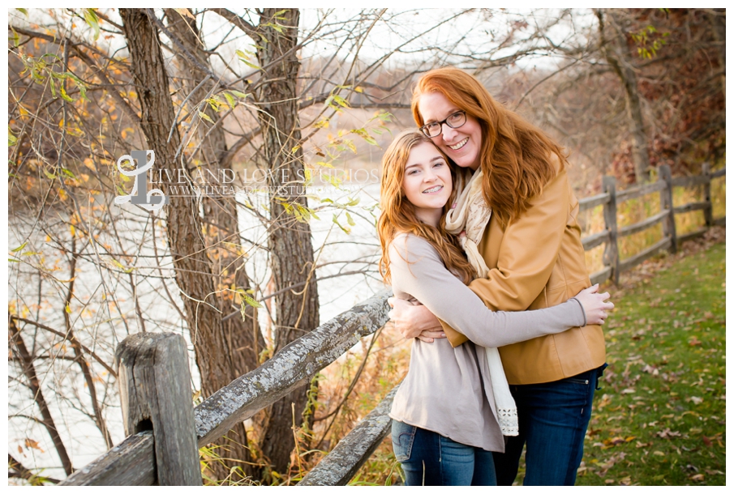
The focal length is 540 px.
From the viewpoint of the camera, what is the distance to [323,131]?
341cm

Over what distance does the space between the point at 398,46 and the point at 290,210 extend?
1.51 meters

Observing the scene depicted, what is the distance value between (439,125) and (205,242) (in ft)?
5.85

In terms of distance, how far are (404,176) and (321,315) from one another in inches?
143

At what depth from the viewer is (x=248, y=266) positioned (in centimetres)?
435

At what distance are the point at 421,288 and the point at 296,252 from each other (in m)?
1.81

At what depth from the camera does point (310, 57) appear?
128 inches

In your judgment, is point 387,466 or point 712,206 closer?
point 387,466

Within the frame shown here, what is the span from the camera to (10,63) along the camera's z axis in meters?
3.48

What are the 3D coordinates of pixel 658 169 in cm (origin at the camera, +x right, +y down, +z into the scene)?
(503, -134, 926)

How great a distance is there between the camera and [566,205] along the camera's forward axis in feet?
6.21

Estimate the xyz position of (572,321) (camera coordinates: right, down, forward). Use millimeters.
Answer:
(712, 258, 1864)

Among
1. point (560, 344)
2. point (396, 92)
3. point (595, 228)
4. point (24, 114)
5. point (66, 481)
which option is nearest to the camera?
point (66, 481)

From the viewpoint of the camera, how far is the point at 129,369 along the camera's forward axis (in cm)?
136

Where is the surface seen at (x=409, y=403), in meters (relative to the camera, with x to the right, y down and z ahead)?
(0.14, 0.54, 1.84)

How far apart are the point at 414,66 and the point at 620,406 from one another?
308 cm

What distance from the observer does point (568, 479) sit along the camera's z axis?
1.95 meters

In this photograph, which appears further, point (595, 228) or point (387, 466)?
point (595, 228)

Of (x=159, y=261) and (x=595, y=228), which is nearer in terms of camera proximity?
(x=159, y=261)

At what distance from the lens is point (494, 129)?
1.94 m

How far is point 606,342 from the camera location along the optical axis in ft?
18.5

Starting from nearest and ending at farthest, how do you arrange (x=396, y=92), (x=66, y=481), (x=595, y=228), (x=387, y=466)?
(x=66, y=481) → (x=387, y=466) → (x=396, y=92) → (x=595, y=228)

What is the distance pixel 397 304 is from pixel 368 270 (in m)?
1.81
